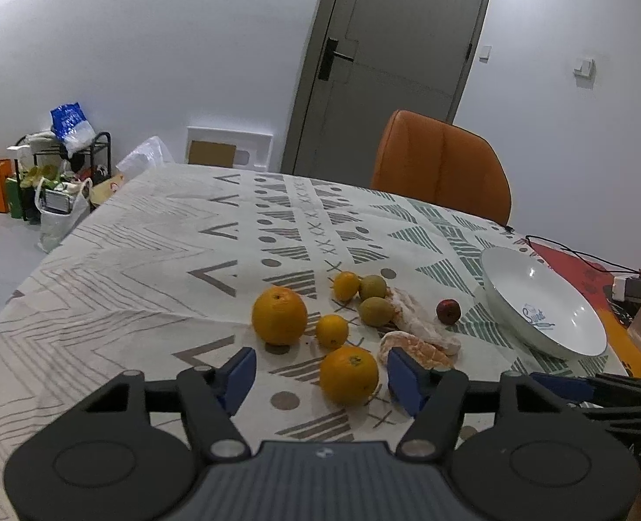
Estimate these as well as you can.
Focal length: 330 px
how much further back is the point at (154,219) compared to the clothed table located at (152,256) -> Approximately 6.0cm.
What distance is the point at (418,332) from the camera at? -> Approximately 25.7cm.
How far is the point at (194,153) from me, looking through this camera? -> Approximately 154.7cm.
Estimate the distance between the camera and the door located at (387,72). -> Approximately 148.6cm.
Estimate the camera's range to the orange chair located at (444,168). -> Approximately 85.0cm.
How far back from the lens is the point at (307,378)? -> Approximately 21.2cm.
